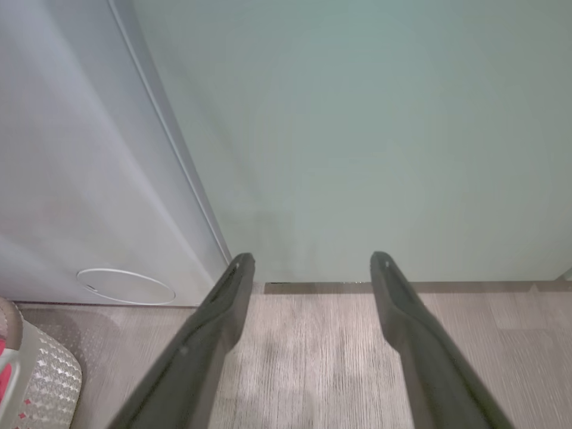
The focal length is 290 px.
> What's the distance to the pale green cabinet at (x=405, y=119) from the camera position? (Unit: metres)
approximately 0.199 m
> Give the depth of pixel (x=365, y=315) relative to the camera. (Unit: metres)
approximately 0.438 m
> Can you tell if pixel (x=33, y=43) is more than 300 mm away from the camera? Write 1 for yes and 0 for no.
0
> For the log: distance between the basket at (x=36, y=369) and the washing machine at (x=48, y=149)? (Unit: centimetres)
approximately 25.6 cm
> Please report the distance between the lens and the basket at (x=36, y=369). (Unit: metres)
approximately 0.314 m
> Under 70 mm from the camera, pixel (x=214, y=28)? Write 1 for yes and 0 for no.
0
